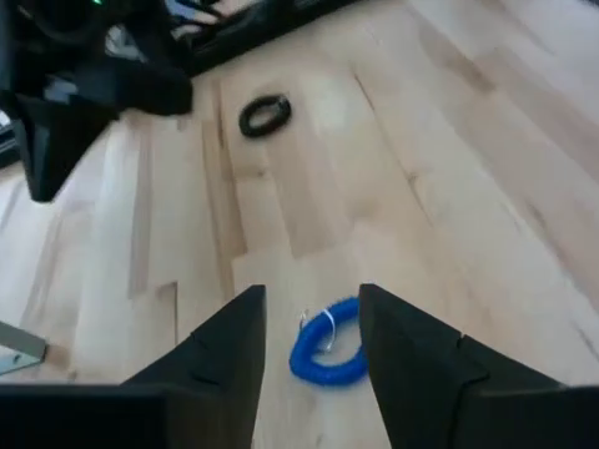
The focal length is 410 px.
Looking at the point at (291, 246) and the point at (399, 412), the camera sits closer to the point at (399, 412).
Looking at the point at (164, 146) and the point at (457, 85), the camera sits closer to the point at (457, 85).
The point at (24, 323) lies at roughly 314 mm from the camera.
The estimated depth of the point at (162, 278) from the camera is 295 mm.
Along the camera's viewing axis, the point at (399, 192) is 274 mm out.
